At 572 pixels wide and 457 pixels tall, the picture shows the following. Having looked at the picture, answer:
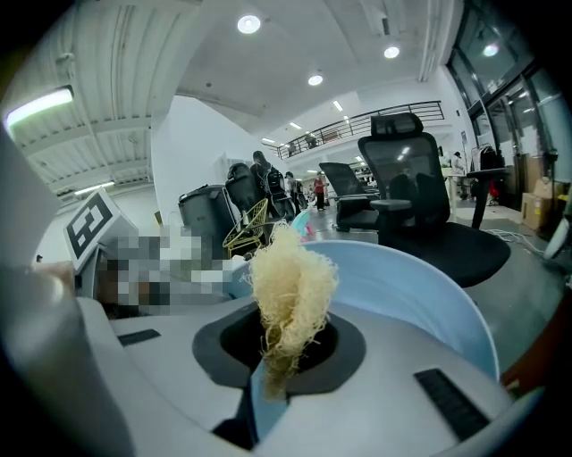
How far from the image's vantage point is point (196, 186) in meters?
2.170

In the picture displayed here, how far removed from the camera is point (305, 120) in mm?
4826

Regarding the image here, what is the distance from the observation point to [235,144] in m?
2.848

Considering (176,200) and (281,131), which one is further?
(281,131)

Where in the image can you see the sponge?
[290, 286]

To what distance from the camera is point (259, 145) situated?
3482 mm

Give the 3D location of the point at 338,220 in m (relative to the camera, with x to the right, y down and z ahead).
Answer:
(0.429, -0.039, 1.064)

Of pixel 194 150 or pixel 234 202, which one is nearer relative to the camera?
pixel 234 202

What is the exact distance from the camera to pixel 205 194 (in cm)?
133.2

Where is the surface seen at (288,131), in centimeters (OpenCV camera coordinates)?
(9.8, -436.8, 549.4)

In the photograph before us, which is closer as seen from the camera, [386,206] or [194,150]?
[386,206]

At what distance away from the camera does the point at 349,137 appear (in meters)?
3.980

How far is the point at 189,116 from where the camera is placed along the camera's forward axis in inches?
76.69

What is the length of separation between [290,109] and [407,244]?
652.4 cm

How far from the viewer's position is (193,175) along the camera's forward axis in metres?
2.112

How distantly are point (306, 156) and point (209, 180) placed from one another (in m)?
4.092

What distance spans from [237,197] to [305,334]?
58.69 inches

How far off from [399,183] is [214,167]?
2977mm
